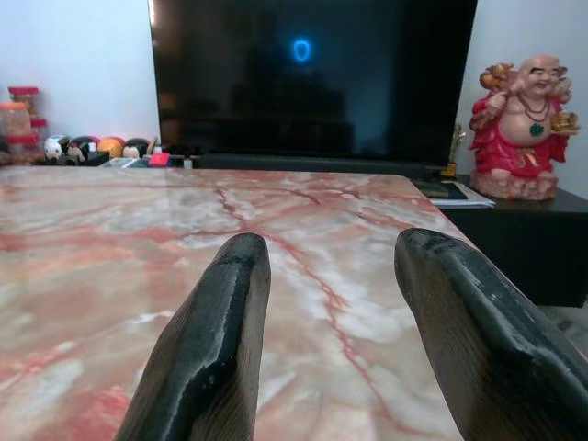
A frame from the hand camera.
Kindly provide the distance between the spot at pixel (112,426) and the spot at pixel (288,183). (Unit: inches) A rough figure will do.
I'd say 22 inches.
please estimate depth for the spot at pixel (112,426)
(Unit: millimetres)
It's about 220 millimetres away.
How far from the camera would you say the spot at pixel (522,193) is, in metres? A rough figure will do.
Close to 1.21 metres.
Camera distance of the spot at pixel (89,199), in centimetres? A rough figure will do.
Depth: 62 centimetres.
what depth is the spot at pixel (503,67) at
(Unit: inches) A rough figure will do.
Around 49 inches.
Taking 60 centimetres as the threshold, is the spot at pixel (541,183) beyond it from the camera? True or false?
true
